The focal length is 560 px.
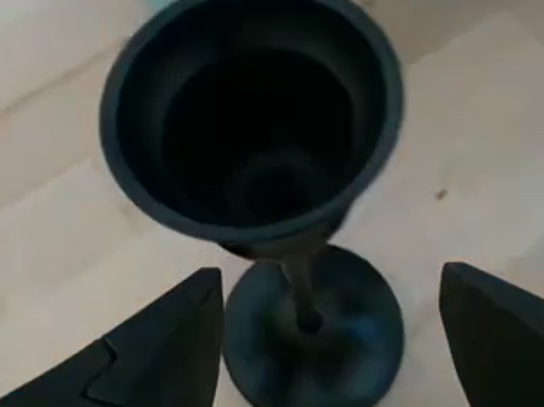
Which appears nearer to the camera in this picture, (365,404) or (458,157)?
(365,404)

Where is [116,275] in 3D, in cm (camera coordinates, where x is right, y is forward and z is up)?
(-6.2, 22.5, -2.9)

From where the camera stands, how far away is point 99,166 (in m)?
0.241

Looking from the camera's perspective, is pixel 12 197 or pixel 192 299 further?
pixel 12 197

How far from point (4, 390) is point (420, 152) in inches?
7.45

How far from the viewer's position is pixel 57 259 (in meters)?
0.229

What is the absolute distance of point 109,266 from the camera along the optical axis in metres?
0.227

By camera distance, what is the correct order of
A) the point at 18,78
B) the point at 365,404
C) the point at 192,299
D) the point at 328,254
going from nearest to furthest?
the point at 192,299 → the point at 365,404 → the point at 328,254 → the point at 18,78

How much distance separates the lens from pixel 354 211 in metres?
0.227

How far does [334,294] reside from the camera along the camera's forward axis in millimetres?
207

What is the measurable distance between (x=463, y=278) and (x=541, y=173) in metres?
0.153

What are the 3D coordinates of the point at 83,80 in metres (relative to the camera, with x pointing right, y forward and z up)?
(-0.087, 0.257, 0.057)

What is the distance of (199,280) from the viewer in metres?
0.098

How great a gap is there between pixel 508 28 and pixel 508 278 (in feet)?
0.382

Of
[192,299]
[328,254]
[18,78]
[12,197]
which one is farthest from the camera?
[18,78]

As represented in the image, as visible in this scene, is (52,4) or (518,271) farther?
(52,4)

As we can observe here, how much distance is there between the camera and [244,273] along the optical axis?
21.7 cm

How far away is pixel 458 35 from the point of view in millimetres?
252

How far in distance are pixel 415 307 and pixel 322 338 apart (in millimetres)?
40

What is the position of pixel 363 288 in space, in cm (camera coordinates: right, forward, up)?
(3.4, 20.9, -3.2)

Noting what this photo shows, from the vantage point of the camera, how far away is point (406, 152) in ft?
0.770

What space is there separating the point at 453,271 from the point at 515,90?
0.552ft

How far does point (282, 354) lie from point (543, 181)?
0.127m
